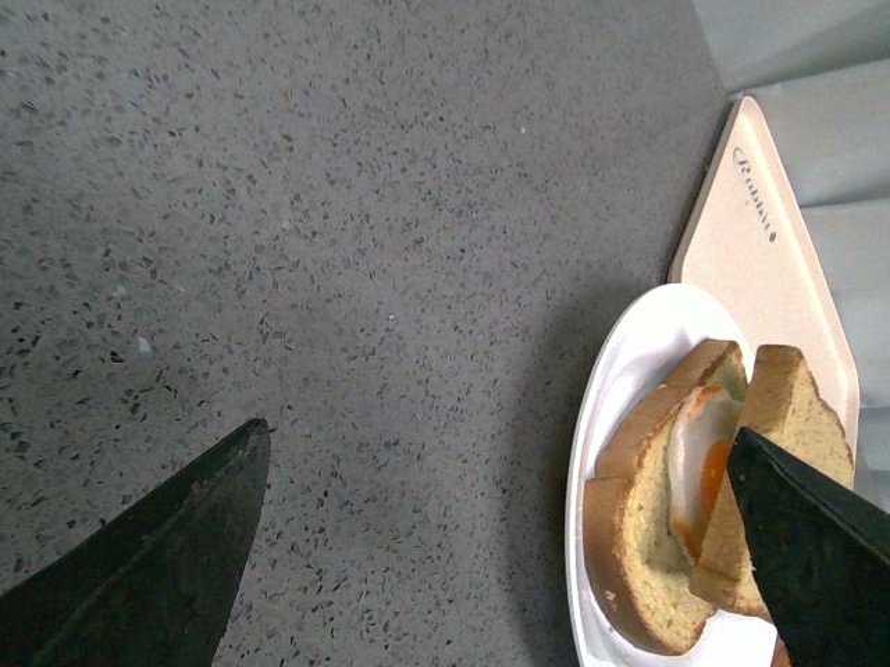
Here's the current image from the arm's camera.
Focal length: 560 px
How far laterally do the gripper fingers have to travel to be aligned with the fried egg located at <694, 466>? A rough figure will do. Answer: From here, 11 centimeters right.
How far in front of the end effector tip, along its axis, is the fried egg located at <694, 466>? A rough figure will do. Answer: Something like 12 centimeters.
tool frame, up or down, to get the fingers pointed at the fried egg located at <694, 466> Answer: Shift down.
